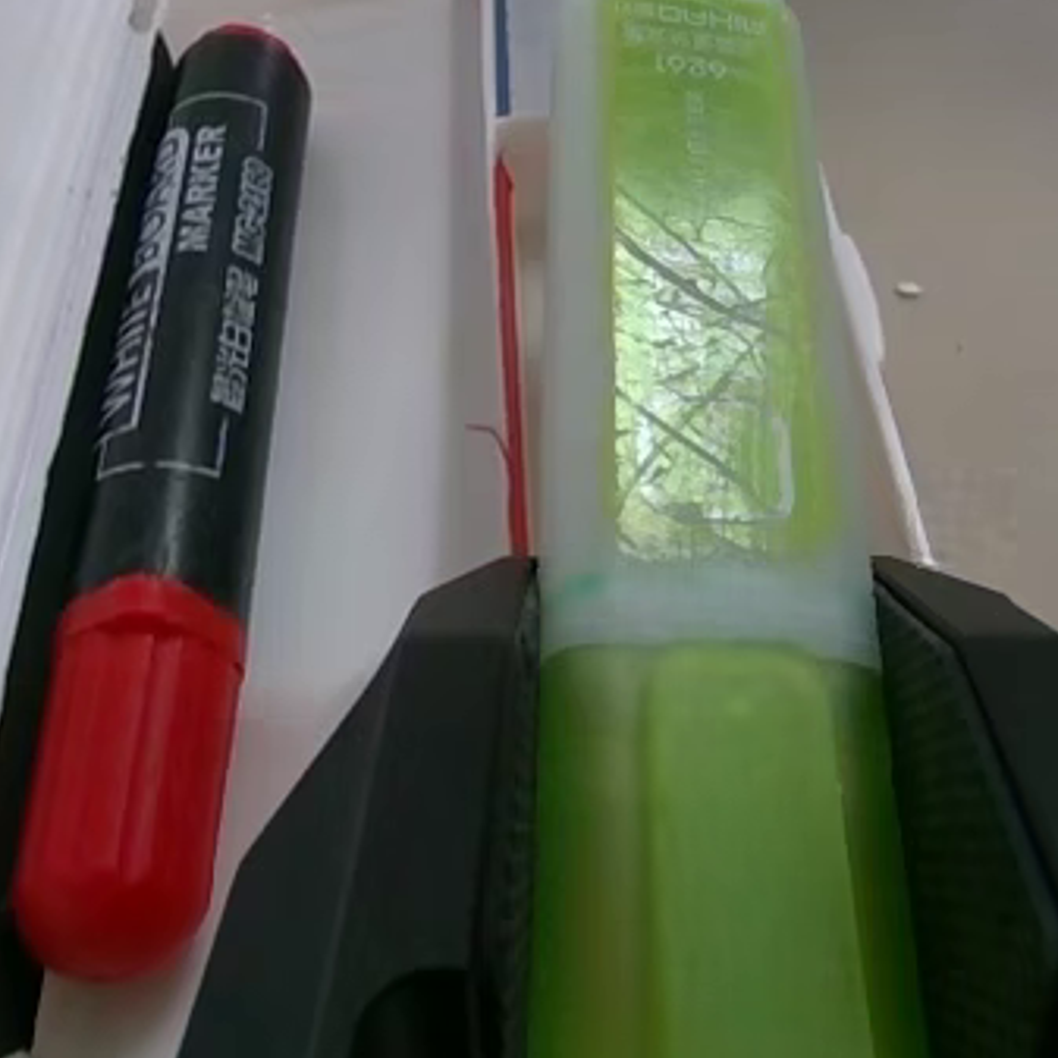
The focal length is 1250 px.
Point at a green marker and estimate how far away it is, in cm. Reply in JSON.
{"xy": [698, 422], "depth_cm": 10.4}
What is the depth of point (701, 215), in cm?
11.9
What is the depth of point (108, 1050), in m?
0.112
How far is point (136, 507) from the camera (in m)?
0.126
